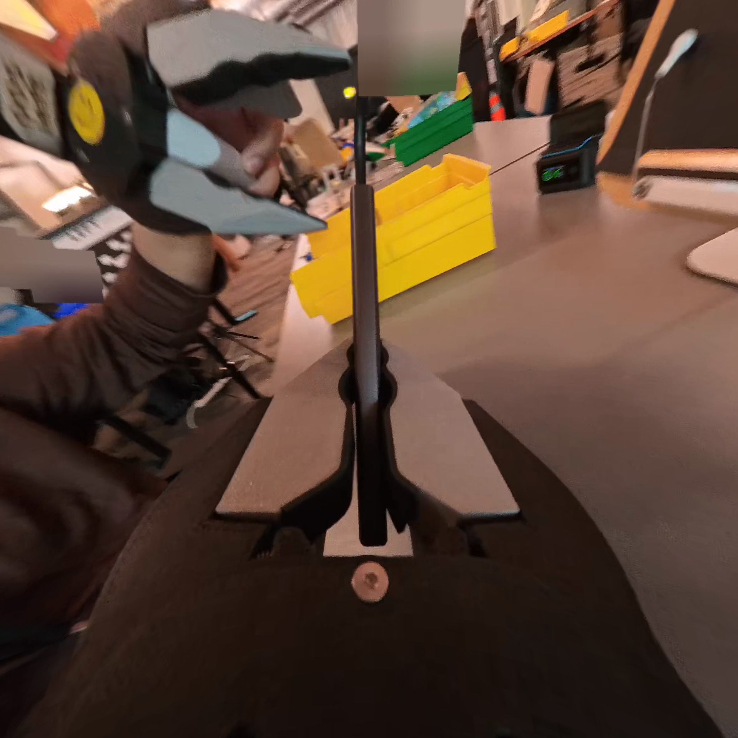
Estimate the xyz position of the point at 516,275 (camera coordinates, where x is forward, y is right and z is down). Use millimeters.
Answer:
(367, 175, -111)

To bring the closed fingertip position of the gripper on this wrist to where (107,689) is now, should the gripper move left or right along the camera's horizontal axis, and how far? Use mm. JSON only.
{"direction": "left", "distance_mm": 33}

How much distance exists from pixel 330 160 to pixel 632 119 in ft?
5.82

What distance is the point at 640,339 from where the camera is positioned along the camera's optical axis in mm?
237

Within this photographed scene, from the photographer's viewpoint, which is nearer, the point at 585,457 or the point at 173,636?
the point at 173,636

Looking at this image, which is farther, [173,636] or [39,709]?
[39,709]

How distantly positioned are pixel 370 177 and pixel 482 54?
106.2cm

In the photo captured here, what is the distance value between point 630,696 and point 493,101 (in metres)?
2.39

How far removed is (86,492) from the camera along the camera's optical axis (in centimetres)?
34.9

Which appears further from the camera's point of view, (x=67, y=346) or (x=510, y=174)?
(x=510, y=174)

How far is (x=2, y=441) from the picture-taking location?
0.32m

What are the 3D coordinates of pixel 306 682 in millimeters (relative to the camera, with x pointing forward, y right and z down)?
(40, -8, 40)

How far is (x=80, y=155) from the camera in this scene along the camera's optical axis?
17.6 cm

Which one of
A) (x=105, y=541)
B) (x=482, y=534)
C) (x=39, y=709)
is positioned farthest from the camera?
(x=105, y=541)

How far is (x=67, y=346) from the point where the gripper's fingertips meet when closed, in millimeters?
422

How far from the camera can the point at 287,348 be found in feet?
1.66

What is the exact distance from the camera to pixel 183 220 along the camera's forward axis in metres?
0.17

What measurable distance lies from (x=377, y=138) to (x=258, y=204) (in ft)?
6.61

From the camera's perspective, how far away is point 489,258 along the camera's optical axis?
42.4 centimetres

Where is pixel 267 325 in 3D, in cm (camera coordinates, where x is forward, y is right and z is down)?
(287.2, -94.3, -40.5)

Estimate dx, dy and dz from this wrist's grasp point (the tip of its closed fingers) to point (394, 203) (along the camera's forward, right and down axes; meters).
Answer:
(0.400, 0.046, -0.281)

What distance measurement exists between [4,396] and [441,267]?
542mm

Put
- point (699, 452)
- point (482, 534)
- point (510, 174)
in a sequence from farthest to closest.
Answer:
point (510, 174) > point (699, 452) > point (482, 534)

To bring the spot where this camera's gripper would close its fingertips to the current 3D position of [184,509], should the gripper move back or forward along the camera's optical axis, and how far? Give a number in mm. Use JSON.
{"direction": "back", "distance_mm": 88}

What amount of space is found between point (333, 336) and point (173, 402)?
206.2 centimetres

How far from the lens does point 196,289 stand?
13.51 inches

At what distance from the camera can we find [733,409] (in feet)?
0.59
